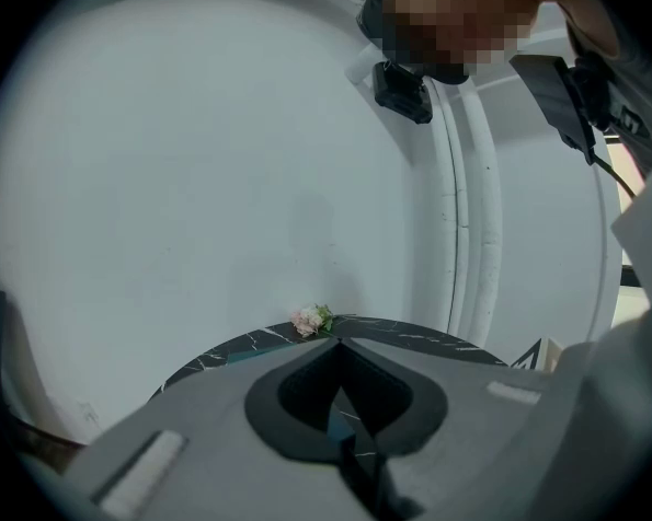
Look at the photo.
camera-to-spot at pixel <321, 204> distance: 0.614 m
viewer distance to the spot at pixel <446, 170>: 0.564 m
the spot at pixel <429, 284> range from camera: 0.902 m
the spot at pixel <426, 148> depth: 0.820 m
the spot at pixel <308, 252> vs the spot at pixel <226, 189> farther: the spot at pixel <308, 252>
